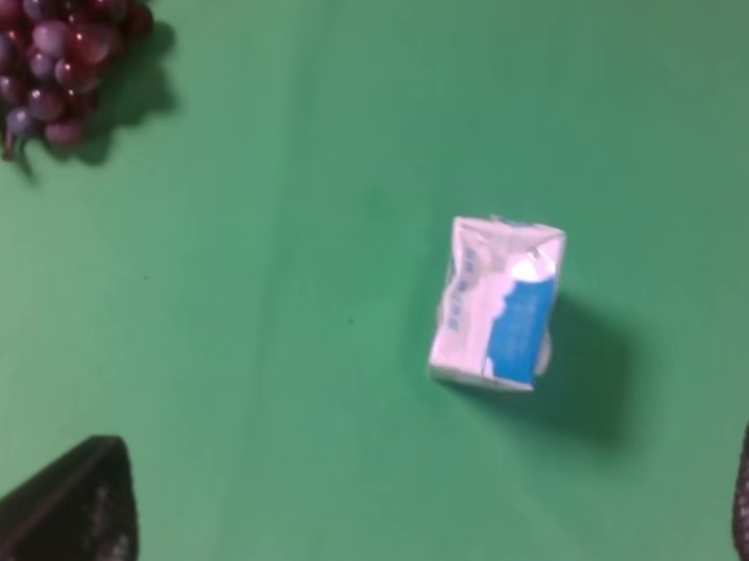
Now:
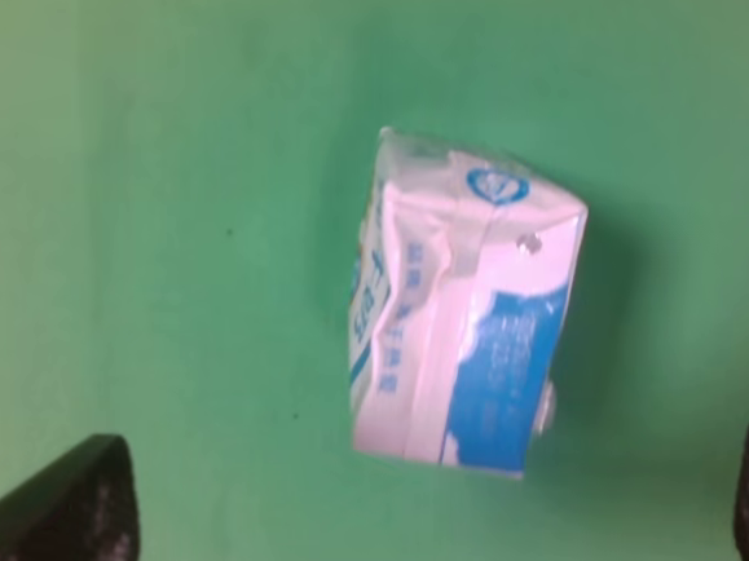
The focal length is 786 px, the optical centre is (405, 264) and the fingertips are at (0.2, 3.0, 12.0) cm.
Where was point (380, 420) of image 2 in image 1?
[448, 345]
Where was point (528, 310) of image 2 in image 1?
[533, 291]
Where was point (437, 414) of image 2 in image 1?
[481, 345]
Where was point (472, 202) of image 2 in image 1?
[502, 227]
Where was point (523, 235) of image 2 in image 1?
[529, 247]
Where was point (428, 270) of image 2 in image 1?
[477, 266]
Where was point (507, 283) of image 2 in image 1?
[522, 275]
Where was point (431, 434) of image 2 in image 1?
[477, 357]
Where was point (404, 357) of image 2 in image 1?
[462, 312]
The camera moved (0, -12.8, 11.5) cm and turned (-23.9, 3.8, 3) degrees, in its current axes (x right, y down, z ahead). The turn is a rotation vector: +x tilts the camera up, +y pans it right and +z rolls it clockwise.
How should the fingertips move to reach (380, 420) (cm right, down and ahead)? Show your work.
In image 1: (448, 345)
Lens distortion: small
Corrected for the turn = (448, 345) rotated by (23.9, -3.8, -3) degrees = (391, 7)
Parallax in y = 7 - 420 = -413 px
Pixels from centre = 7 - 264 = -257 px
Depth = (focal length × move down - pixels from centre × move ahead) / parallax = (786 × (-12.8) - (-257) × 11.5) / (-413) = (-10060.8 - (-2955.5)) / (-413) = -7105.3 / (-413) = 17.2 cm
Right of the camera = (x - centre x) × depth / focal length = (380 - 405) × 17.2 / 786 = -0.5 cm
Down from the camera = (y - centre y) × depth / focal length = (420 - 264) × 17.2 / 786 = 3.4 cm
Offset = (right, down, depth) - fingertips = (-0.5, 3.4, 17.2) - (0.2, 3.0, 12.0) = (-0.7, 0.4, 5.2) cm
Between the fingers? no
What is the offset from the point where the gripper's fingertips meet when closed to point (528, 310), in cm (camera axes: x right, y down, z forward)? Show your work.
In image 1: (533, 291)
Lens distortion: small
Corrected for the turn = (533, 291) rotated by (23.9, -3.8, -3) degrees = (479, -57)
Parallax in y = -57 - 310 = -367 px
Pixels from centre = -57 - 264 = -321 px
Depth = (focal length × move down - pixels from centre × move ahead) / parallax = (786 × (-12.8) - (-321) × 11.5) / (-367) = (-10060.8 - (-3691.5)) / (-367) = -6369.3 / (-367) = 17.4 cm
Right of the camera = (x - centre x) × depth / focal length = (528 - 405) × 17.4 / 786 = 2.7 cm
Down from the camera = (y - centre y) × depth / focal length = (310 - 264) × 17.4 / 786 = 1.0 cm
Offset = (right, down, depth) - fingertips = (2.7, 1.0, 17.4) - (0.2, 3.0, 12.0) = (2.5, -2.0, 5.4) cm
Between the fingers? no
